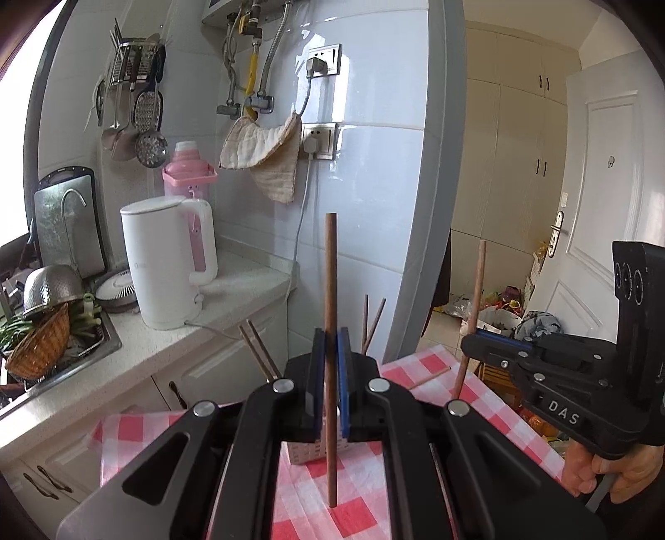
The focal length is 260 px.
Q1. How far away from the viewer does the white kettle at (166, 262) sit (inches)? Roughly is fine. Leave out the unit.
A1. 16

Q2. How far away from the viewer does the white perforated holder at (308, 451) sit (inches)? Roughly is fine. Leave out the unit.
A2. 12

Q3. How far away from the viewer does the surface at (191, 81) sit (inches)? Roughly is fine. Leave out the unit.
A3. 21

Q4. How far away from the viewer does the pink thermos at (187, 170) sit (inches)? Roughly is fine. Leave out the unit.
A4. 20

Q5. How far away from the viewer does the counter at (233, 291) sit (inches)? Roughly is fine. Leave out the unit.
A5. 24

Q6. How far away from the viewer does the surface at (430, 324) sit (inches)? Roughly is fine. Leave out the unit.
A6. 77

